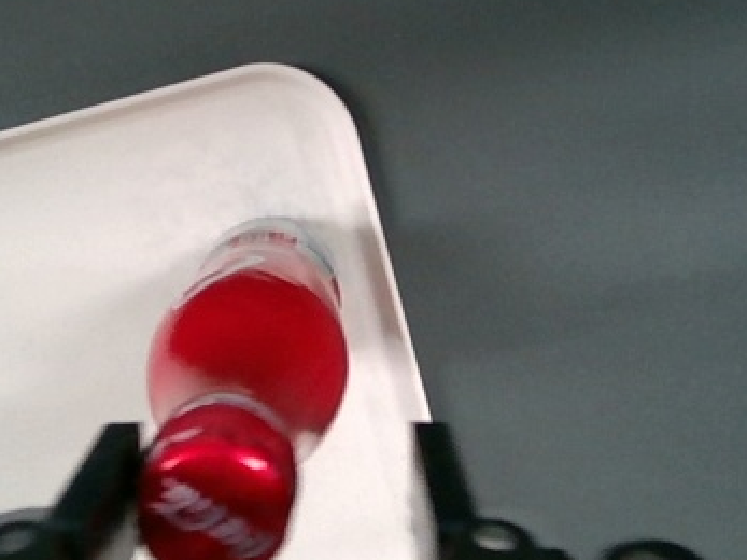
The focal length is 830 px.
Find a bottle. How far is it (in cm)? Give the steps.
Position in the image: (248, 352)
Edge pixels: (150, 363), (318, 434)
Apparent size = √((318 − 150)² + (434 − 363)²) = 182 px
Actual size ≈ 4.1 cm
Distance from the camera = focal length × actual size ÷ apparent size = 830 × 4.1 ÷ 182 = 18.7 cm
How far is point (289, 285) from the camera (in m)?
0.194
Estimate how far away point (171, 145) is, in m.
0.313
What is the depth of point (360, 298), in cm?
31.8
